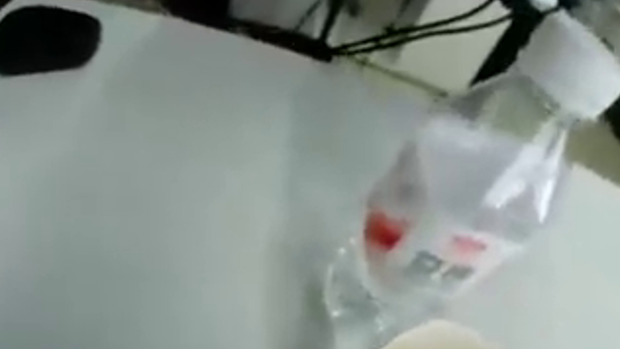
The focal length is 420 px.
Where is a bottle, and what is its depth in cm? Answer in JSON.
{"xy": [465, 195], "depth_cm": 12.8}
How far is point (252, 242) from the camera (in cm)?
22.5
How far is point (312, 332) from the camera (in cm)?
20.5
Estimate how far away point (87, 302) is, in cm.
16.7
